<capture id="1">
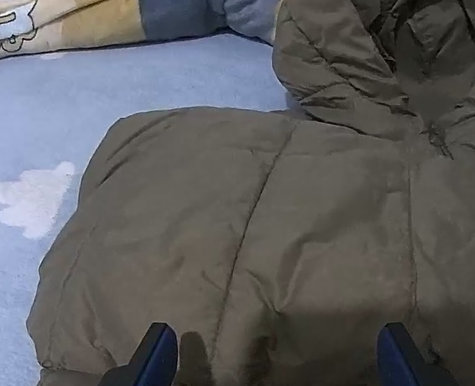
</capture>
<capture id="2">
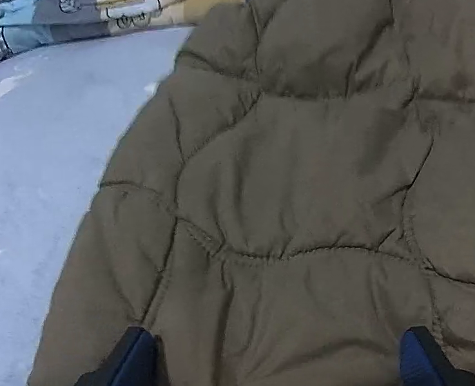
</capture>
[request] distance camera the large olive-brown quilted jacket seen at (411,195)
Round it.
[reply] From the viewpoint of this photo, the large olive-brown quilted jacket seen at (411,195) is 5 in away.
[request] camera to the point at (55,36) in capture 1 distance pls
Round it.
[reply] Relative to the camera, the point at (55,36) in capture 1 sits at a depth of 18 in.
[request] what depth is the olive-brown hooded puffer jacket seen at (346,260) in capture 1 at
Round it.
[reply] The depth of the olive-brown hooded puffer jacket seen at (346,260) in capture 1 is 6 in.
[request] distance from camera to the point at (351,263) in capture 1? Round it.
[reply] Measured from the camera, the point at (351,263) in capture 1 is 6 in away.
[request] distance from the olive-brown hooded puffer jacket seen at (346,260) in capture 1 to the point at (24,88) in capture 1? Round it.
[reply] distance from the olive-brown hooded puffer jacket seen at (346,260) in capture 1 to the point at (24,88) in capture 1 is roughly 17 in
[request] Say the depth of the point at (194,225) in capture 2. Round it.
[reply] The point at (194,225) in capture 2 lies at roughly 6 in from the camera.
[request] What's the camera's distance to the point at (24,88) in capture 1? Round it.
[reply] The camera is separated from the point at (24,88) in capture 1 by 16 in.
